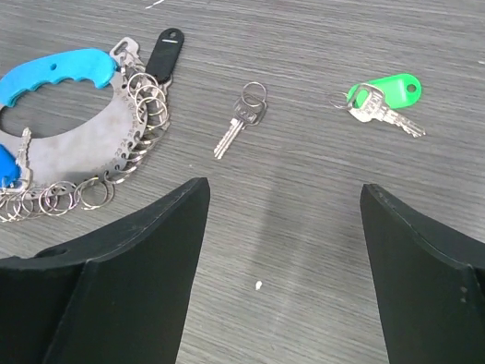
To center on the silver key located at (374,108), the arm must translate right.
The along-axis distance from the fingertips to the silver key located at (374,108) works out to 9.3 centimetres.
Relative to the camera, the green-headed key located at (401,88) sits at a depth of 23.9 centimetres.
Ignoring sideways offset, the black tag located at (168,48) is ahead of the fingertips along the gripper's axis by 16.2 centimetres.
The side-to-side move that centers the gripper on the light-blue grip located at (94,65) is 15.6 centimetres left.
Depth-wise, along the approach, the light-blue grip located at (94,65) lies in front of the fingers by 15.7 centimetres.
